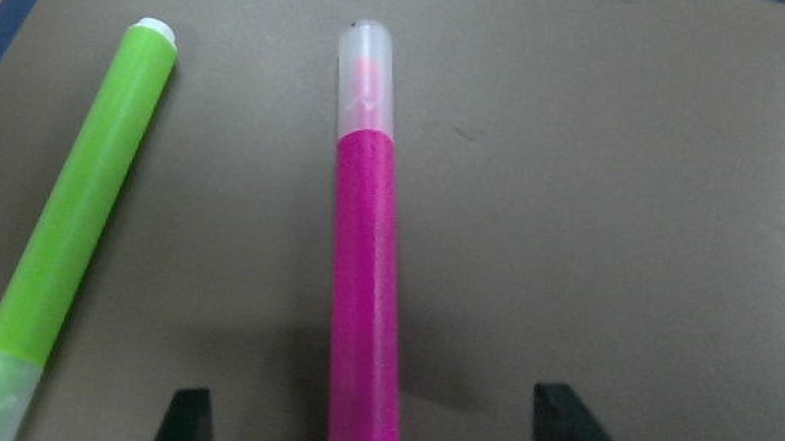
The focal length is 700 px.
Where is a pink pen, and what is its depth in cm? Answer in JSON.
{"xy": [363, 372], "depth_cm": 15.8}
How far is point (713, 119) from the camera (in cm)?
20.4
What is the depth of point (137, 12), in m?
0.217
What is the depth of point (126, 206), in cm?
19.0
